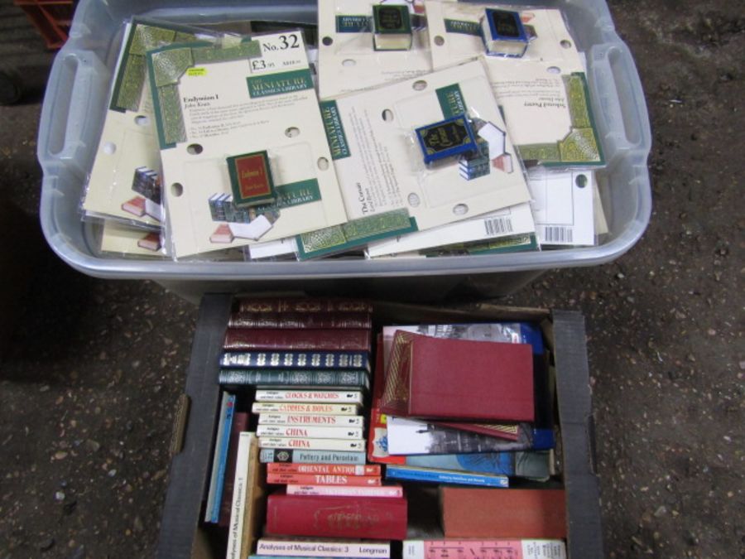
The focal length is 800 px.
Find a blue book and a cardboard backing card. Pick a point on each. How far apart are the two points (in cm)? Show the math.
Blue book: pixel (295, 359), depth ~ 112.8 cm
Cardboard backing card: pixel (236, 127), depth ~ 110.2 cm
Difference across the image ~ 33.1 cm
Depth difference = 112.8 - 110.2 = 2.6 cm
Total distance = sqrt(difference across the image**2 + depth difference**2) = sqrt(33.1**2 + 2.6**2) = 33.2 cm
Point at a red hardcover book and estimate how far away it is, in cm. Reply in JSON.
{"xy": [459, 380], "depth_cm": 109.9}
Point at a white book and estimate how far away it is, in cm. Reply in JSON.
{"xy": [345, 490], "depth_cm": 109.4}
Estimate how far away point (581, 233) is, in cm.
110.6
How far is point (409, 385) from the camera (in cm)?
109.8
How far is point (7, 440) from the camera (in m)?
1.400
